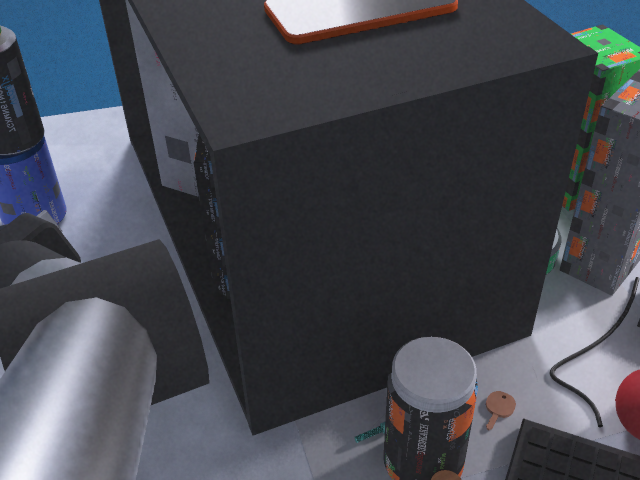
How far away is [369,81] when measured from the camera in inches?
22.11

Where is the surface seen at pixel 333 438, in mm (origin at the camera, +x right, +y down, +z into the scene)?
(12, 177, 711)

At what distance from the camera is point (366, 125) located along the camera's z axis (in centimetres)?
54.0

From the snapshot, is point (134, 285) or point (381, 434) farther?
point (381, 434)

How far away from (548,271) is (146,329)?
1.735 feet

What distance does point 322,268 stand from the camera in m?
0.612

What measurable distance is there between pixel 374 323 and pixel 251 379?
0.374 feet

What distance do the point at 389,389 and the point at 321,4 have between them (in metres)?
0.307

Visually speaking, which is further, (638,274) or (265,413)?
(638,274)

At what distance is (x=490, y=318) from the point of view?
0.746 meters

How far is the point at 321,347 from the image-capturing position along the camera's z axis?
67.3 centimetres

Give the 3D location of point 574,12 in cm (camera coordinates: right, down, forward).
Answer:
(88.0, -78.6, 276.1)

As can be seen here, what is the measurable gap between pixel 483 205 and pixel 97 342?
35.7 cm

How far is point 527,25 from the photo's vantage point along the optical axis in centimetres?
61.7

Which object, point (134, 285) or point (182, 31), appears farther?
point (182, 31)

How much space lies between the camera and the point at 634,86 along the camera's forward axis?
0.742 m

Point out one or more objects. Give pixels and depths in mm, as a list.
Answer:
- can (30, 185): 875 mm
- key (499, 406): 728 mm

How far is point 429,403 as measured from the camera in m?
0.583
